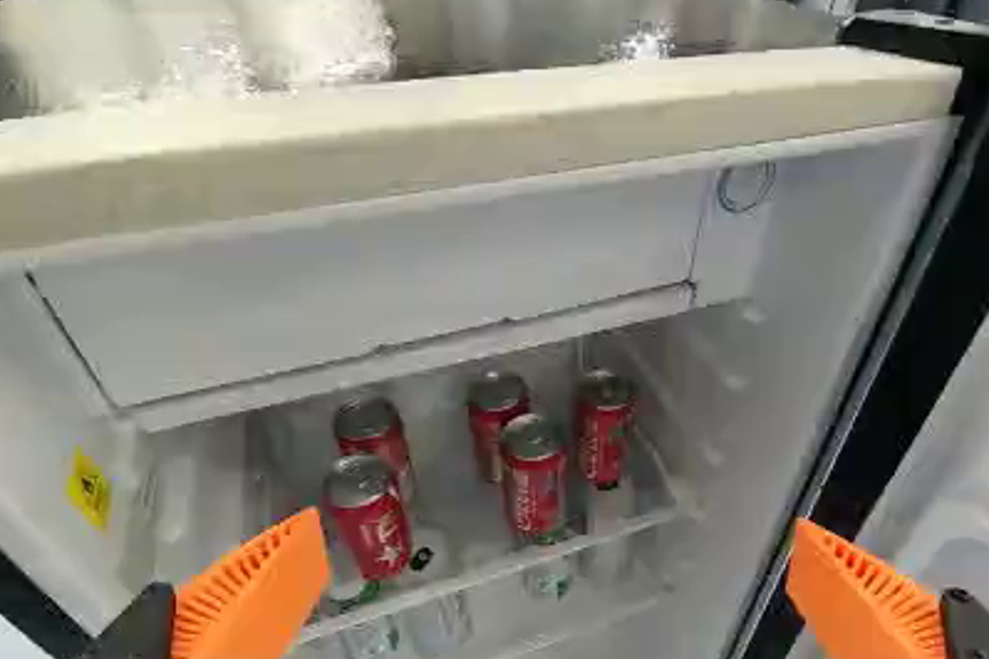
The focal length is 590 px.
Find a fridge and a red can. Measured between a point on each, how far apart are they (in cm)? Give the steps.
Fridge: at (73, 308), depth ≈ 25.2 cm
Red can: at (606, 400), depth ≈ 53.8 cm
Offset across the image ≈ 25.3 cm
Depth offset = 53.8 - 25.2 = 28.6 cm
Total distance = √(offset across the image² + depth offset²) = √(25.3² + 28.6²) = 38.2 cm
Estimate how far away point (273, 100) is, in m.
0.196
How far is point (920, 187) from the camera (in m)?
0.280
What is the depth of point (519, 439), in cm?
50.0
